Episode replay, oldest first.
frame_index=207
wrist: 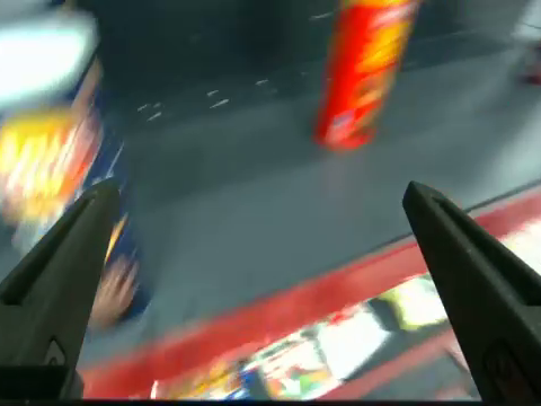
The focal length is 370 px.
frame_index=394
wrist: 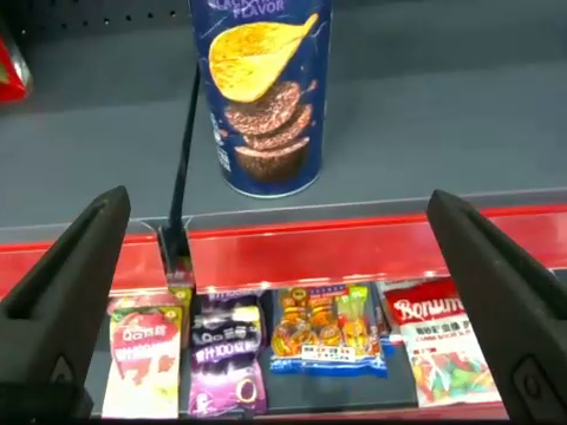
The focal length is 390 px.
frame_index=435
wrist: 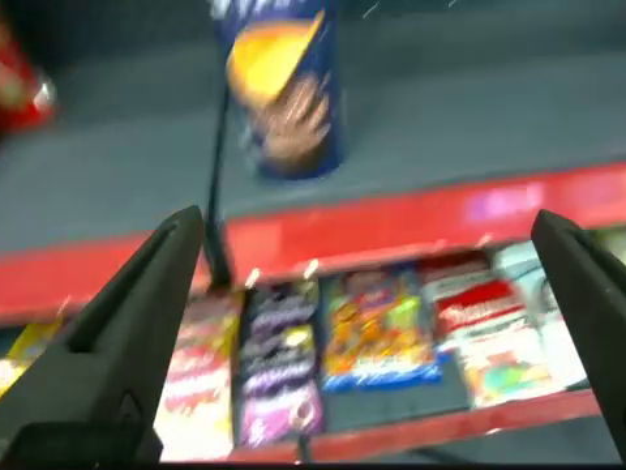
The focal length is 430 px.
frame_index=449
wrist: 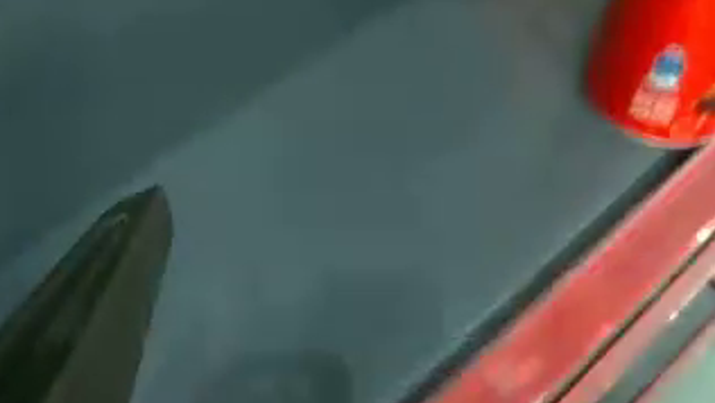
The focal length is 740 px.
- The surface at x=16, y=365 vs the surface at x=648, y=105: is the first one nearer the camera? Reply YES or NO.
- YES
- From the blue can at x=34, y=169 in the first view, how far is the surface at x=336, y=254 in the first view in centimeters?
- approx. 25.2 centimeters
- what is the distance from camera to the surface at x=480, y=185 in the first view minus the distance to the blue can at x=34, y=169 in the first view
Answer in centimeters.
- approx. 26.4 centimeters
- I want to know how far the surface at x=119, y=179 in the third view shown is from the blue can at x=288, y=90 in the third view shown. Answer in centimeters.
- approx. 15.7 centimeters
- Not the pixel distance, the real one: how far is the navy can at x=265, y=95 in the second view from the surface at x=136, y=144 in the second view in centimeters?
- approx. 13.7 centimeters
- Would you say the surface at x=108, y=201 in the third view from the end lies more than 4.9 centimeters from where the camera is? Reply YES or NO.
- YES
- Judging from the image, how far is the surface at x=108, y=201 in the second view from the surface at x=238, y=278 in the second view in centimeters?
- approx. 12.7 centimeters
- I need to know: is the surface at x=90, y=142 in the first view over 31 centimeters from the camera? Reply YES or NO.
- NO
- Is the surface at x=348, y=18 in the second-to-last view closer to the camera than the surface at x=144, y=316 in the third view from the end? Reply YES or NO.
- YES
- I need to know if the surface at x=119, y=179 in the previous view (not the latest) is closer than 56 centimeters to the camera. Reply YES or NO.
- YES
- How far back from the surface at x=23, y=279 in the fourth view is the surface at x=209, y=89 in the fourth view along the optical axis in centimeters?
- approx. 5.1 centimeters
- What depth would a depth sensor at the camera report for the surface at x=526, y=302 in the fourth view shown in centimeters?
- approx. 26.5 centimeters
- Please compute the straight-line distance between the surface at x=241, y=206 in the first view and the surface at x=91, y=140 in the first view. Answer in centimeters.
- approx. 21.5 centimeters
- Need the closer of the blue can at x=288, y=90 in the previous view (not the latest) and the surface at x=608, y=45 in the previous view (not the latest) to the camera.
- the blue can at x=288, y=90 in the previous view (not the latest)
